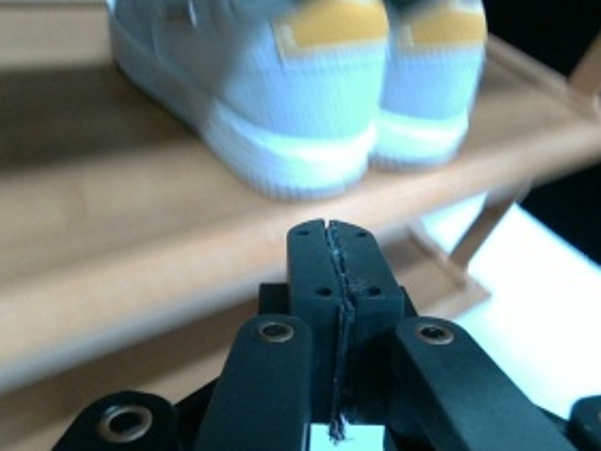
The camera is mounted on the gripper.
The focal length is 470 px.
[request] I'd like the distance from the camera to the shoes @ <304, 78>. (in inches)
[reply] 6.2 inches
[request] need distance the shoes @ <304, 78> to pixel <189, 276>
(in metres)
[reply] 0.076 metres
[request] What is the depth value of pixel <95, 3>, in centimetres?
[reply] 26.1 centimetres
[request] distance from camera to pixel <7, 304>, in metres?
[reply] 0.119 metres
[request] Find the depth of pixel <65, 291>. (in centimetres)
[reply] 12.6 centimetres
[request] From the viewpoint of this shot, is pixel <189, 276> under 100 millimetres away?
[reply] no
